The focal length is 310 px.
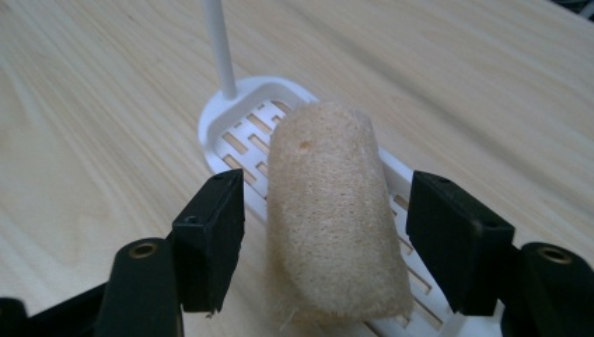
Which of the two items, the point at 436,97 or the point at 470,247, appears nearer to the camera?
the point at 470,247

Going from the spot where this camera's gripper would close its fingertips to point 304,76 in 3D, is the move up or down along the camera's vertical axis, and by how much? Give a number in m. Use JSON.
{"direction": "up", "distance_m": 0.064}

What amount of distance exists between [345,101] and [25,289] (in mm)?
180

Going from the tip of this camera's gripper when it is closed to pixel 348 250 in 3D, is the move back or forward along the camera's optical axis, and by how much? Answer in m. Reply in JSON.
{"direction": "back", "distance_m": 0.023}

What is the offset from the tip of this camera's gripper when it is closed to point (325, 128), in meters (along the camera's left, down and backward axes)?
(-0.002, -0.021, -0.002)

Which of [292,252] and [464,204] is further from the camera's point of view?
[292,252]

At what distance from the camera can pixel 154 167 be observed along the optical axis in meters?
0.158

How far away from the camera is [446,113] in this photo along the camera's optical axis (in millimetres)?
185

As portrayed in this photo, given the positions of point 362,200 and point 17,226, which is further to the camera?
point 17,226

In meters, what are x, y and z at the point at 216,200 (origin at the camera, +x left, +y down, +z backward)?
(0.020, 0.008, -0.077)

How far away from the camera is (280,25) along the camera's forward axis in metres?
0.213

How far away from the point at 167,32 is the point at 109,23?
0.040 m

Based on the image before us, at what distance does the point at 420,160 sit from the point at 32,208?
19.8 centimetres

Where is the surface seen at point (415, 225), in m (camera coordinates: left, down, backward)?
(-0.036, 0.018, -0.093)

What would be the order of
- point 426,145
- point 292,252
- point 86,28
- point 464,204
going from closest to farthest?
point 464,204
point 292,252
point 426,145
point 86,28

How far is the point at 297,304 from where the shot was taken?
0.089 meters

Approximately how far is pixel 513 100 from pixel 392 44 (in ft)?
0.280

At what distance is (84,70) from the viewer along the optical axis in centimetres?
18.4

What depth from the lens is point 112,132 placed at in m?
0.166

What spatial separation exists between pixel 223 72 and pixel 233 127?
33 mm

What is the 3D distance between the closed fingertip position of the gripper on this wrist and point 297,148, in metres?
0.016

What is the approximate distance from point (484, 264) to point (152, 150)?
15.5cm

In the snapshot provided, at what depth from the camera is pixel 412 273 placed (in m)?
0.140

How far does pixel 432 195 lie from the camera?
0.275 ft

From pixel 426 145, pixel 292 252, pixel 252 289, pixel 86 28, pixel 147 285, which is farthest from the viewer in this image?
pixel 86 28

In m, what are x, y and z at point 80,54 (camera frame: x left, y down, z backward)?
(0.136, -0.072, -0.190)

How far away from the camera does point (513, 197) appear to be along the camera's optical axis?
16.2cm
